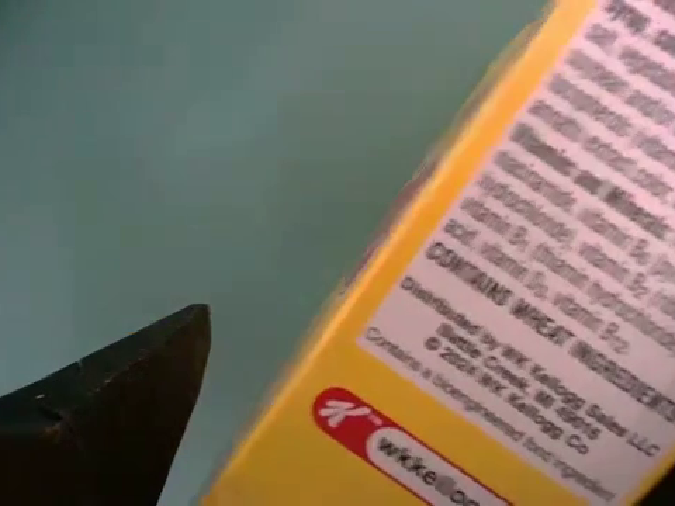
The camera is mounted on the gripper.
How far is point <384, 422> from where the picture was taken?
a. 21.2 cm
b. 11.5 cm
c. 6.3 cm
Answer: c
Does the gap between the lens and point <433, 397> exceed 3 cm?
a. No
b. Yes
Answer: b
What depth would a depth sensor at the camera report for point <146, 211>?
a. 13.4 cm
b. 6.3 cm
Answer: a
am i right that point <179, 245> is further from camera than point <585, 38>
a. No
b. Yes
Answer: b
